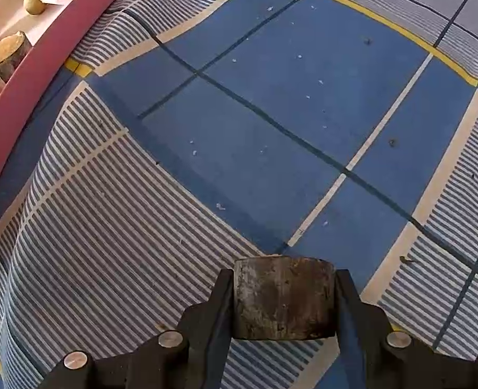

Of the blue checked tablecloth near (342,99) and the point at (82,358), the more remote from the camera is the blue checked tablecloth near (342,99).
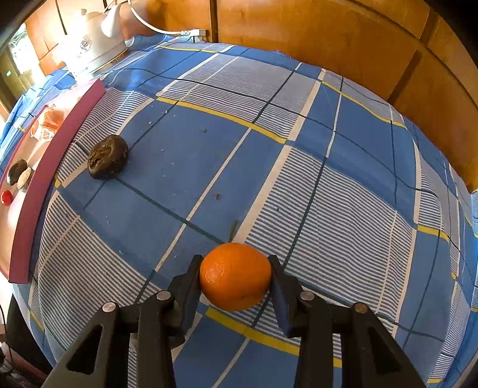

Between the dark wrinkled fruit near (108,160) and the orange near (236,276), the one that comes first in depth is the orange.
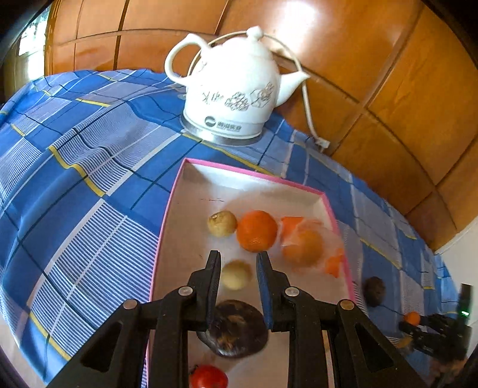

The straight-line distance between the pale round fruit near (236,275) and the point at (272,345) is 0.076 m.
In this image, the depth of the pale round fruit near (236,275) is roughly 0.146 m.
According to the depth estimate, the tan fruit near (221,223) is 0.161 m from the camera.
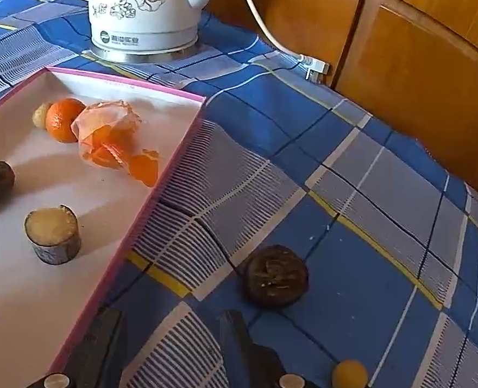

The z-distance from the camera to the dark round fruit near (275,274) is 0.207 m.
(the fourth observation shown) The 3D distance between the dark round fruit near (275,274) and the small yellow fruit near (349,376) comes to 0.082 m.
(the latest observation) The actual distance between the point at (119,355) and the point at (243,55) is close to 0.452 m.
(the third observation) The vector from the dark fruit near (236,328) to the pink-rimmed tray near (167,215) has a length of 0.102 m.
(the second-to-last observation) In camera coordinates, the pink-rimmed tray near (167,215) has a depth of 0.144 m.
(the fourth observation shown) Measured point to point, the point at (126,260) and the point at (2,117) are 0.201 m apart.
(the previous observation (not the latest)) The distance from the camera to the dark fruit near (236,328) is 0.105 m.
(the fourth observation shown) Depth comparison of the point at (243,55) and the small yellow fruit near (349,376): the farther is the point at (243,55).
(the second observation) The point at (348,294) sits 0.111 m from the camera.
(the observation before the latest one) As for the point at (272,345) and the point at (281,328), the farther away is the point at (272,345).
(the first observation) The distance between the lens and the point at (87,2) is 0.176 m.
